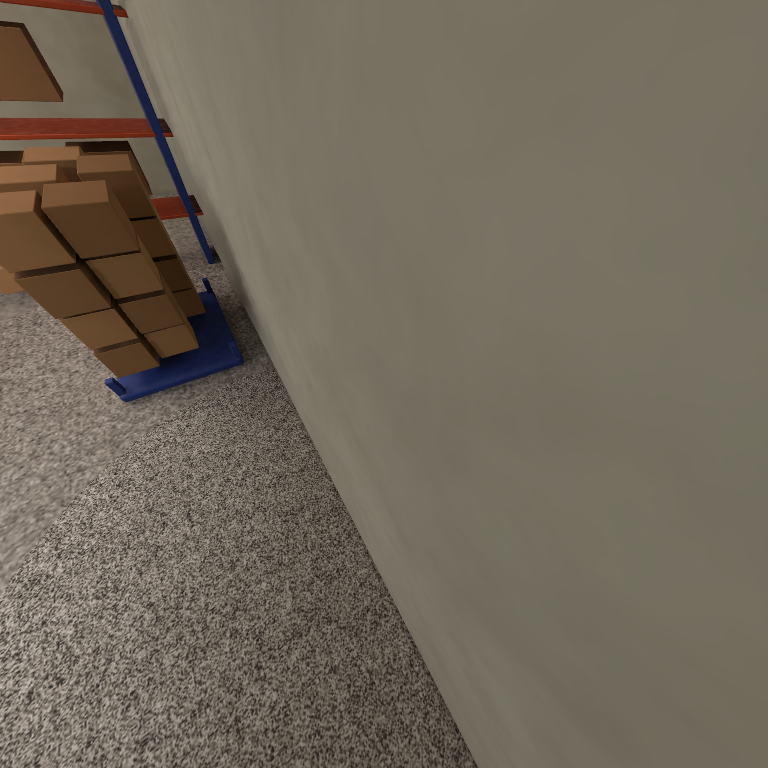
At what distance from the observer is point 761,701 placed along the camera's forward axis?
0.569ft

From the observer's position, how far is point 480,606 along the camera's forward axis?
501 mm

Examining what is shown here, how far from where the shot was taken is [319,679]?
4.248 feet

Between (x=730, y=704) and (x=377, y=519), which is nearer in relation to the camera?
(x=730, y=704)

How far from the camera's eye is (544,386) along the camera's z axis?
22.0cm

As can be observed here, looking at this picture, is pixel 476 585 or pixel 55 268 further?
pixel 55 268

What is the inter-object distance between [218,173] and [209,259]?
238.4 cm

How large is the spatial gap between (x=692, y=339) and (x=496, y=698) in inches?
34.68

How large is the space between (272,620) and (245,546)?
394 millimetres

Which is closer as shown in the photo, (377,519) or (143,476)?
(377,519)

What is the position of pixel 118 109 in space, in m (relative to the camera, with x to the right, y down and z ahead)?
(-3.159, -3.267, 3.287)

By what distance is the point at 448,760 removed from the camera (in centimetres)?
119.2

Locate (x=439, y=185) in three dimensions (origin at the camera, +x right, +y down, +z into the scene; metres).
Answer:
(0.047, -0.168, 0.234)

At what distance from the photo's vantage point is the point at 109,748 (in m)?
1.119

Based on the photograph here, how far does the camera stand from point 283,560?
1.554m

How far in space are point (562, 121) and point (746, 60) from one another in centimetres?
6.6

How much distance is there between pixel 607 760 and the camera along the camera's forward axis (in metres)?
0.342

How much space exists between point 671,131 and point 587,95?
0.148 ft

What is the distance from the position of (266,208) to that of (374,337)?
544 mm

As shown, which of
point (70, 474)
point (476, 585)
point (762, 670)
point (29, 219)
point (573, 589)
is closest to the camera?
point (762, 670)

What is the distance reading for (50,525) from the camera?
1.536 m

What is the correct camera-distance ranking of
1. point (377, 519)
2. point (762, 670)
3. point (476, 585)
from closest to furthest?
point (762, 670), point (476, 585), point (377, 519)

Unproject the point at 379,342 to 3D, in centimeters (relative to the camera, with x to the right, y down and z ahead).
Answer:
(-0.7, -6.7, 44.6)
